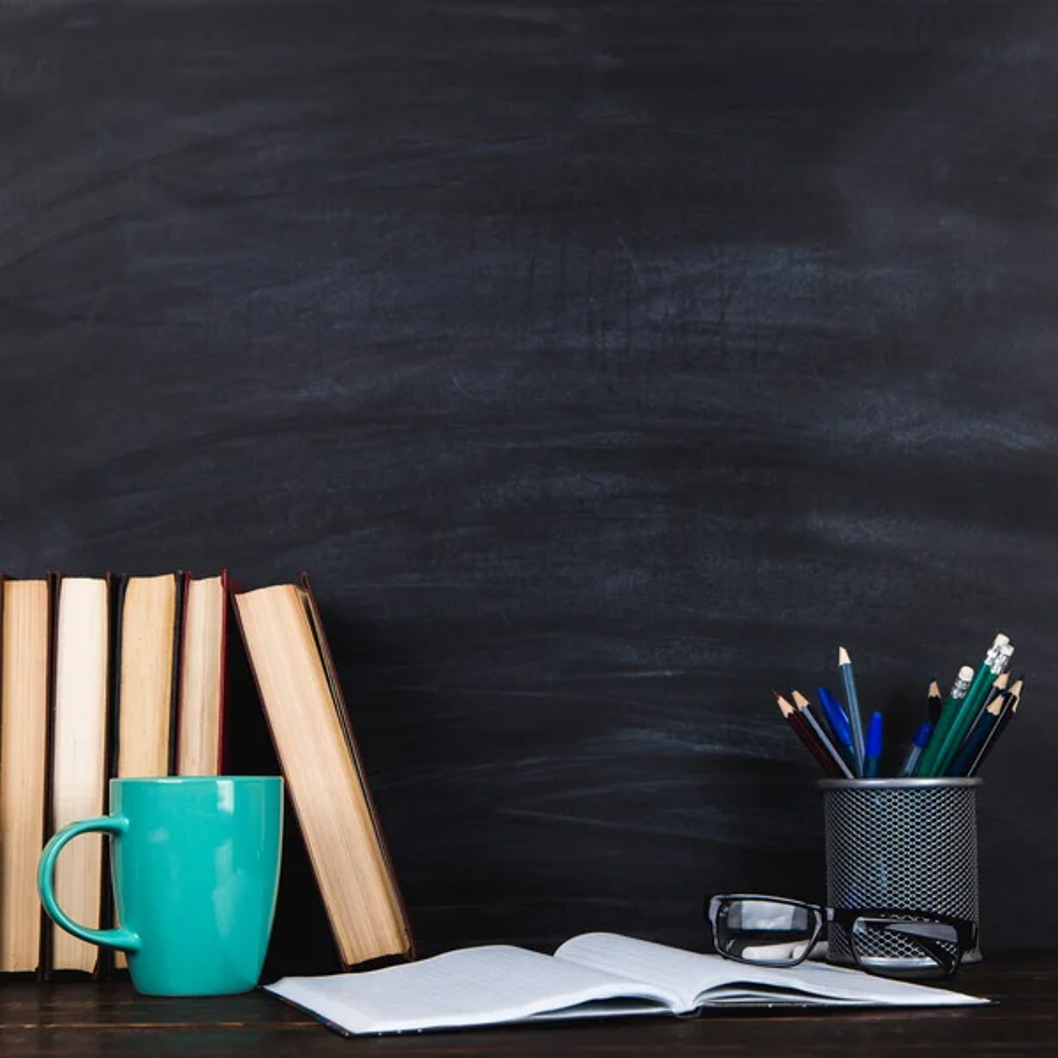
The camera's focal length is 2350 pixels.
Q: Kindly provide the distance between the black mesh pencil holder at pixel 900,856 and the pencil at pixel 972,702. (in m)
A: 0.095 m.
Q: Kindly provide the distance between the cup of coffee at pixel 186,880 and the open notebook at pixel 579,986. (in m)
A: 0.211 m.
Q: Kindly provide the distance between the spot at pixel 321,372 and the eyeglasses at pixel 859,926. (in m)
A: 0.460 m.
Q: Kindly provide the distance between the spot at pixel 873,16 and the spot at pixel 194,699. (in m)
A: 0.592 m.
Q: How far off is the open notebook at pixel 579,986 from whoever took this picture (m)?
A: 1.070 m.
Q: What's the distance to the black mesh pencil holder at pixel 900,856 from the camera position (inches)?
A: 50.5 in.
